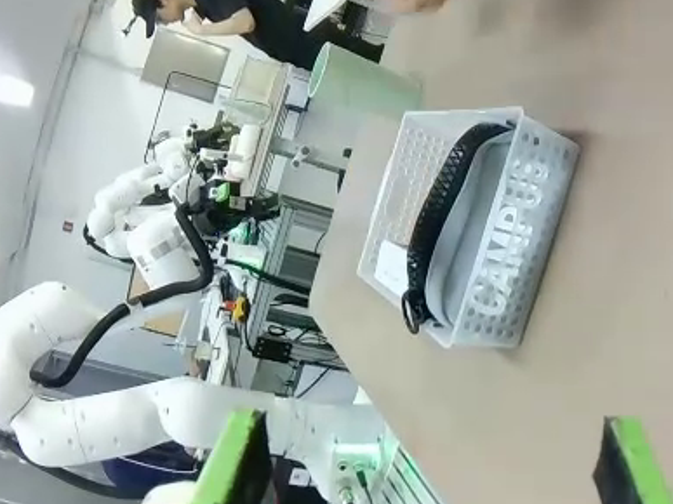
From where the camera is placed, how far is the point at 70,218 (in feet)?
18.71

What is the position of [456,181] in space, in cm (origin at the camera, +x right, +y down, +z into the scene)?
(10.6, -6.2, 54.8)

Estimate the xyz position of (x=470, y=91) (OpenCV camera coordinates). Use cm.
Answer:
(17.0, -20.7, 77.7)

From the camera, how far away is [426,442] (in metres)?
0.67

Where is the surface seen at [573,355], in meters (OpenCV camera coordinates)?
(0.188, 0.084, 0.476)

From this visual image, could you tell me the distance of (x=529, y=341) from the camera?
0.54 m

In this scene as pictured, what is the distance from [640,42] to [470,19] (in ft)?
1.29

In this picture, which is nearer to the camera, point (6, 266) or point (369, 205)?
point (369, 205)

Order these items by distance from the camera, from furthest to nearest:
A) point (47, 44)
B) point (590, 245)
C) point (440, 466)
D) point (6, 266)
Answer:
1. point (6, 266)
2. point (47, 44)
3. point (440, 466)
4. point (590, 245)

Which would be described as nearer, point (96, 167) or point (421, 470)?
point (421, 470)

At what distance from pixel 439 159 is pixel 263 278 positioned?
174.0 centimetres

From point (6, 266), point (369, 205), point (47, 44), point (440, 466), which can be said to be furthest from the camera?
point (6, 266)

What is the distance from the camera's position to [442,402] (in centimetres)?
66.5

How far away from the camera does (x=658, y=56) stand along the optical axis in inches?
17.49

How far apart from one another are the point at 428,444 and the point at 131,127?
5.81 meters

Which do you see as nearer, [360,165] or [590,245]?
[590,245]

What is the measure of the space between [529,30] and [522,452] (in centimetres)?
45.6

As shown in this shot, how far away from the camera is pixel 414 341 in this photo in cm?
76.3

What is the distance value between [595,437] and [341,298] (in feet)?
2.24

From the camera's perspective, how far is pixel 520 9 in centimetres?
69.0

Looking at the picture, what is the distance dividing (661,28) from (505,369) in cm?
33.5

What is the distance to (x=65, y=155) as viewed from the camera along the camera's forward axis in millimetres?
5666

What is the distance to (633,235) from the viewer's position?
0.44 metres
